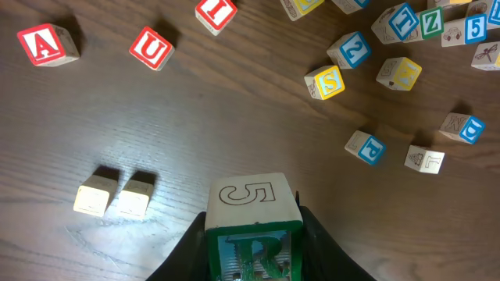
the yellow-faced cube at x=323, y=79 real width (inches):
1.5
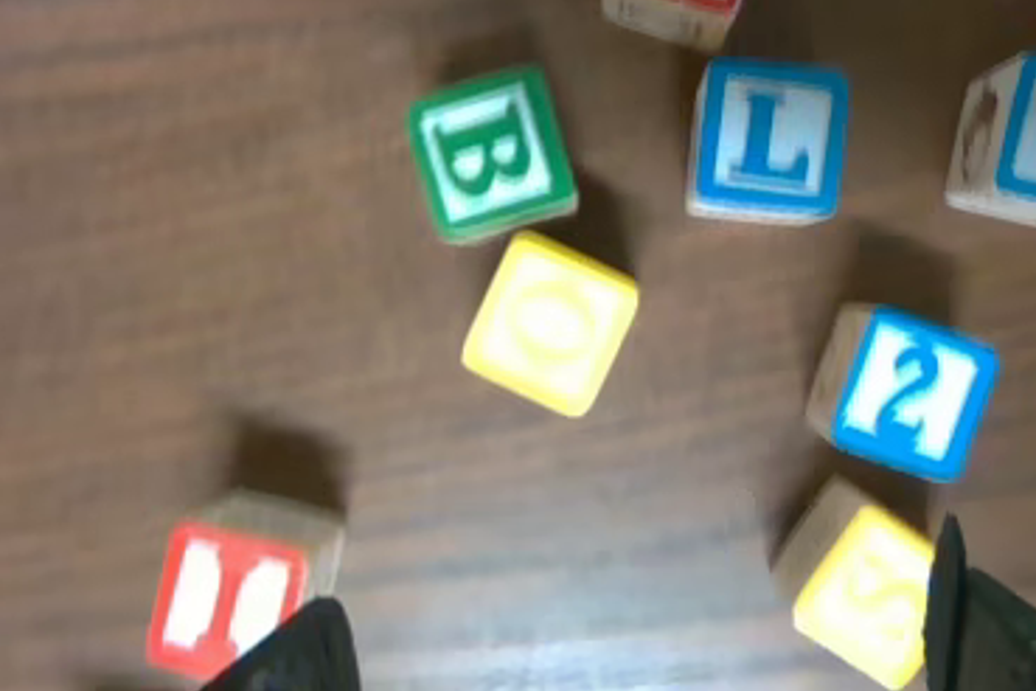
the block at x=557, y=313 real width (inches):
1.2
